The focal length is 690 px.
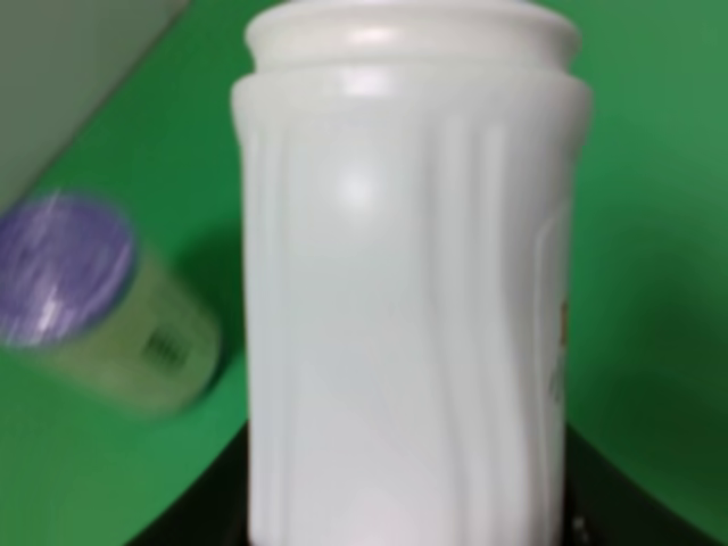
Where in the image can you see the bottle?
(403, 286)

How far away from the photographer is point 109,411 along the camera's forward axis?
349 mm

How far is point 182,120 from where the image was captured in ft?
1.464

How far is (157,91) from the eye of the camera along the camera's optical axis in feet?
1.522

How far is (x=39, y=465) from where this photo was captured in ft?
1.123

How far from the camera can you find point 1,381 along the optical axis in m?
0.369

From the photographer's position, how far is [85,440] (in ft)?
1.128

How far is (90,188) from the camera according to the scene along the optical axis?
0.432 meters

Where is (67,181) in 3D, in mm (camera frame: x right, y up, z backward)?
(-190, 60, -439)

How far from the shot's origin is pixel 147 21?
50.2cm
